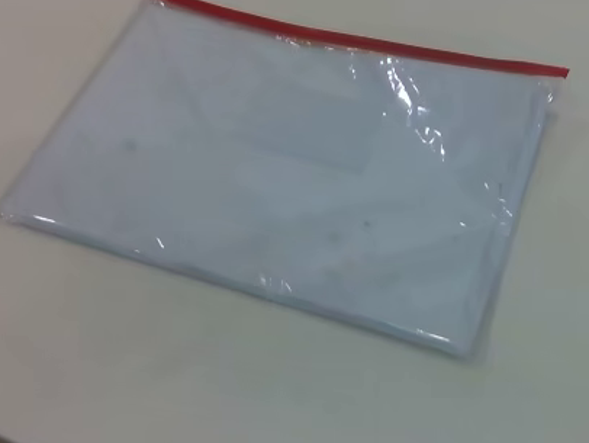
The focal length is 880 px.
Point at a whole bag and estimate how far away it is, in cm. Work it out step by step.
Pixel: (289, 166)
Edges: (85, 84), (518, 215)
Size in the image = √((518 - 85)² + (215 - 84)²) = 452 px
Actual size ≈ 31.9 cm
Depth = focal length · actual size / size in the image = 880 · 31.9 / 452 = 62.1 cm
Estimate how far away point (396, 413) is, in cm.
51.1
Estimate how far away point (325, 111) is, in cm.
63.0
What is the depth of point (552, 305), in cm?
55.7
